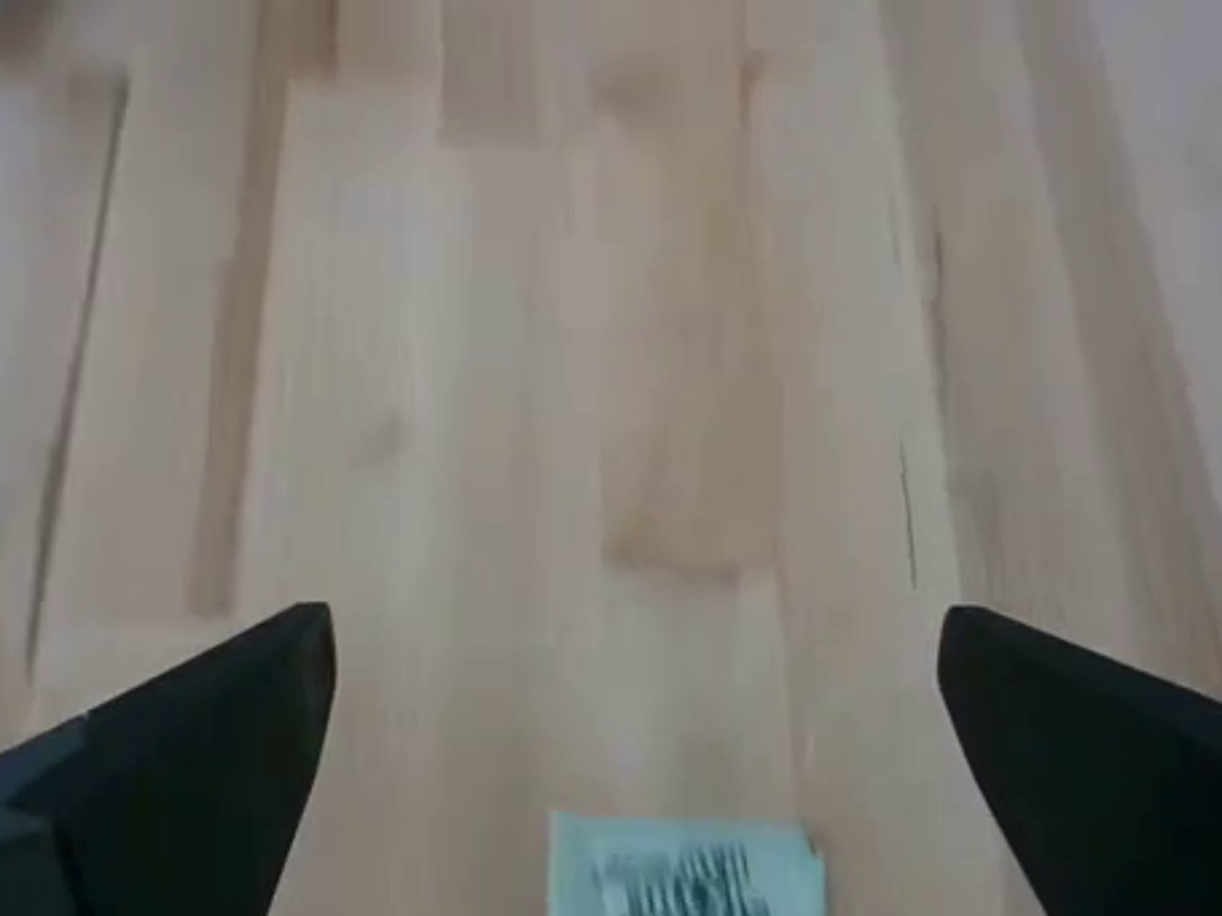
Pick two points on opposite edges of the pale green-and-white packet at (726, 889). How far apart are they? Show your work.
Real size ≈ 6.3 cm
Endpoints: (549, 889), (825, 889)
Size in the image = 825 − 549 = 276 px
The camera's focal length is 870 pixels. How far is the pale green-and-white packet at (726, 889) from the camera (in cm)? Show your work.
Depth = focal length × real size ÷ size in the image = 870 × 6.3 ÷ 276 = 19.9 cm
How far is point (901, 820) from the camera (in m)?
0.202
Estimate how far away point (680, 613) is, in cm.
21.2
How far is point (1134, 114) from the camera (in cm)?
26.6
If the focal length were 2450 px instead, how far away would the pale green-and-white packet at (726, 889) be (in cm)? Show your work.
Depth = focal length × real size ÷ size in the image = 2450 × 6.3 ÷ 276 = 55.9 cm
